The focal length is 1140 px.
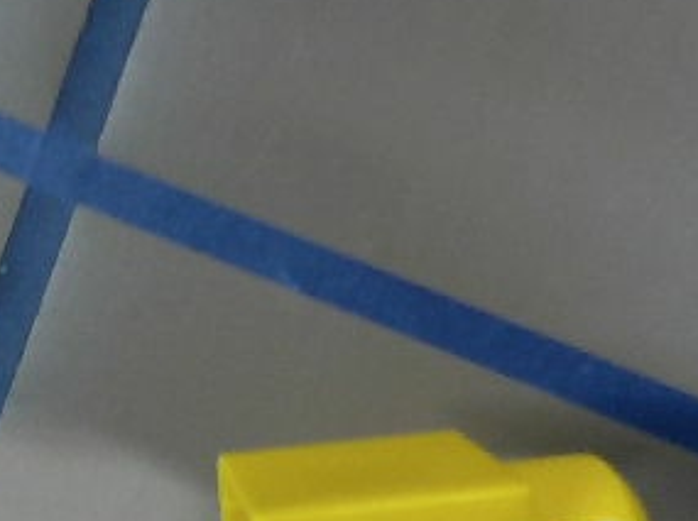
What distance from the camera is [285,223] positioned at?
0.213 m

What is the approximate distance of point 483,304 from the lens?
214 mm

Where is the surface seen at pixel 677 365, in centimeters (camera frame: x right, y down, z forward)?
(6.1, 2.0, 21.4)

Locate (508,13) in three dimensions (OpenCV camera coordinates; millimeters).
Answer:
(29, -45, 208)

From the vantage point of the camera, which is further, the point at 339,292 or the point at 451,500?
the point at 339,292

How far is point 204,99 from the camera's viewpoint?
21.1 cm

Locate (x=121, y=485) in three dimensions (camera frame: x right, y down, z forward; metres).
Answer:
(-0.045, 0.044, 0.220)

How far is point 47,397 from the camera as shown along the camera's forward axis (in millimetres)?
219

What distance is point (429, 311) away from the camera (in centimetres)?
21.4

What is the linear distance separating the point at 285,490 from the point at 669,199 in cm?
9.9

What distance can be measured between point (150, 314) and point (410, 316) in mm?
49

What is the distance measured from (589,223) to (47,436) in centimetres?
11.1

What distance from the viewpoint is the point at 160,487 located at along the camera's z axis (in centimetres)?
22.0

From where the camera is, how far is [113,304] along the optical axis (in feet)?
0.709

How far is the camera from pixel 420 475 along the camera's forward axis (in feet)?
0.511

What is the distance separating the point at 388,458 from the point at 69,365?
0.080 metres

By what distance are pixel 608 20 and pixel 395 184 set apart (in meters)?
0.048

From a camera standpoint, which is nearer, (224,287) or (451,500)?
(451,500)

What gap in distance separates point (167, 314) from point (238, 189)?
2.8cm

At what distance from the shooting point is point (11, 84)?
212 millimetres
